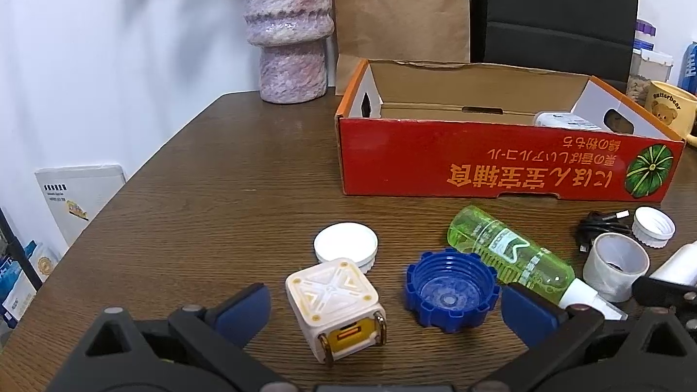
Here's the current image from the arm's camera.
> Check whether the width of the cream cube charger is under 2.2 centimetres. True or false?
false
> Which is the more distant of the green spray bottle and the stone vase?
the stone vase
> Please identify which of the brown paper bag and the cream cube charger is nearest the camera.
the cream cube charger
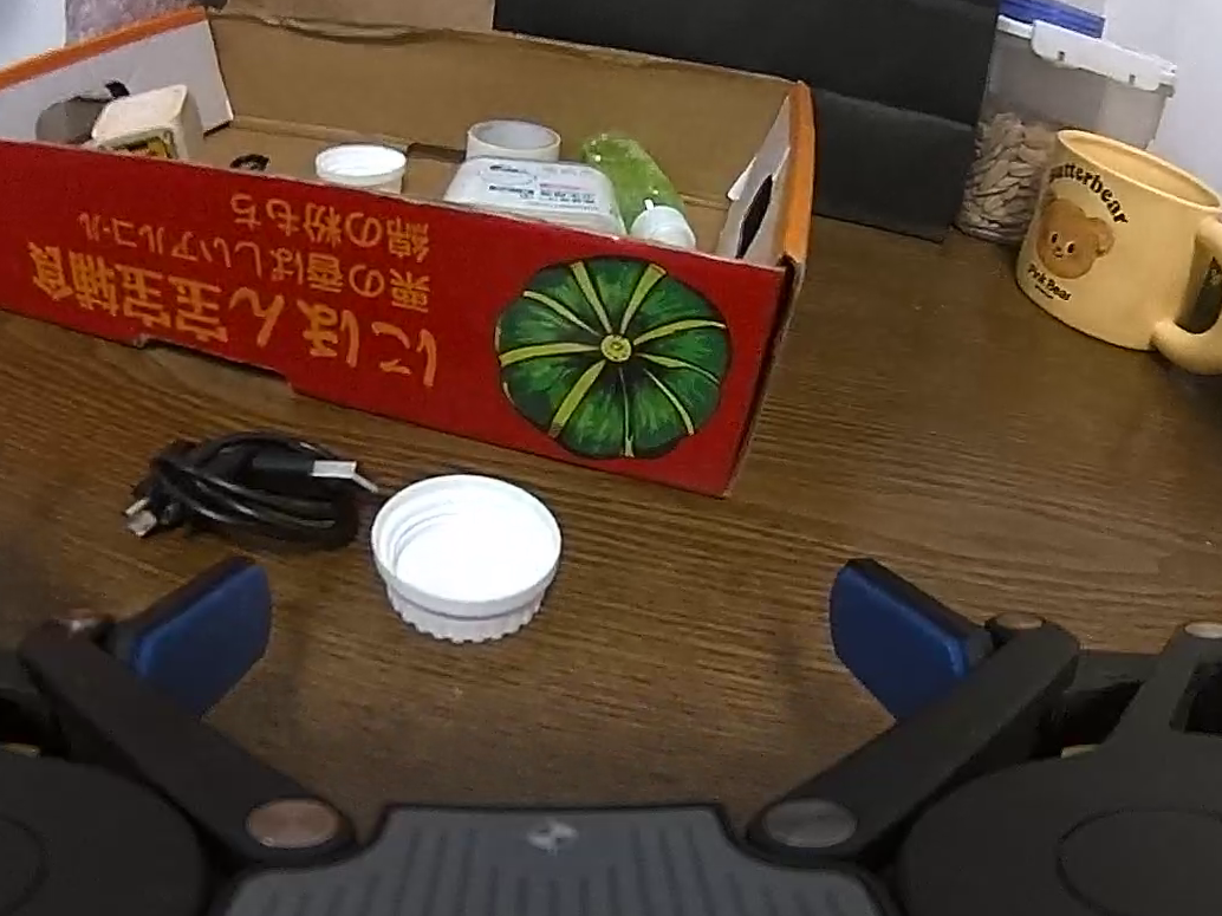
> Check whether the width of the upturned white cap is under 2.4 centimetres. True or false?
false
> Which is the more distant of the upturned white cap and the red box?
the red box
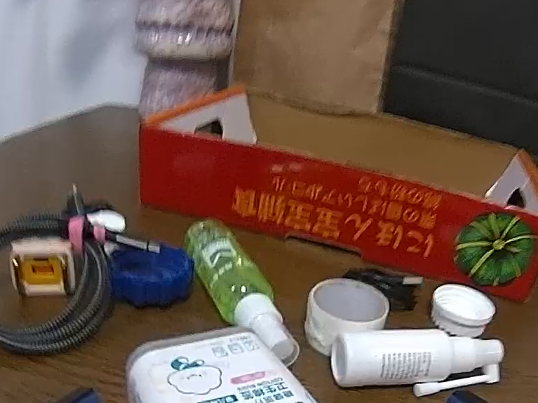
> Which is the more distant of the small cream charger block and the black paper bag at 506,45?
the black paper bag
